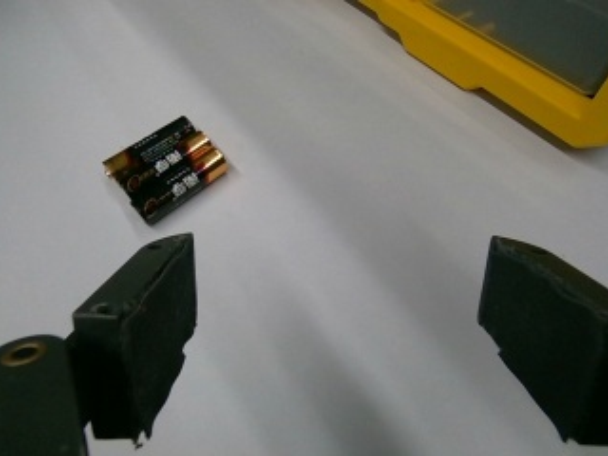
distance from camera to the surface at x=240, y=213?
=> 19.8 cm.
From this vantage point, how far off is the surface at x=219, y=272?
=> 18.2 cm.
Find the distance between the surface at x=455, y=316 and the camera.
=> 16.7 cm.
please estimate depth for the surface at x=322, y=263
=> 18.2 cm.
